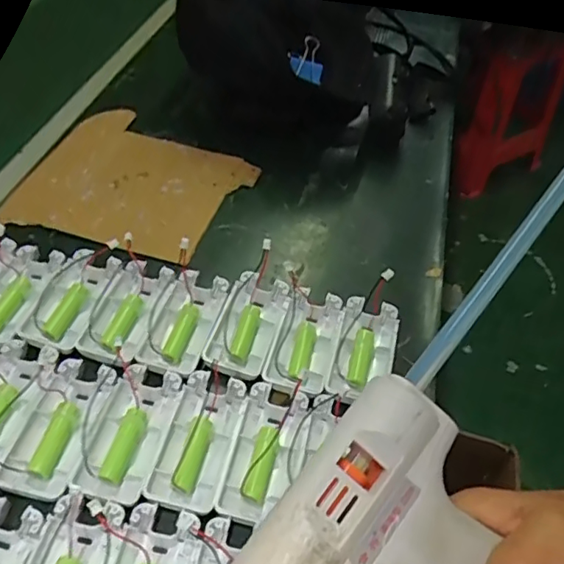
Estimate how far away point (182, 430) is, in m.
0.361
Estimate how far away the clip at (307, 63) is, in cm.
56.0
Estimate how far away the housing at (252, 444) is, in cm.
37.5
